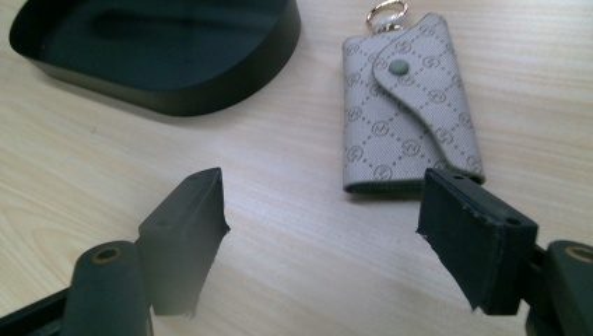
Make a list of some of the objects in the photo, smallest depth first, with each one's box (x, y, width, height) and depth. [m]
- gray patterned key pouch: [343, 14, 141, 179]; 0.155 m
- black tray: [10, 0, 291, 116]; 0.252 m

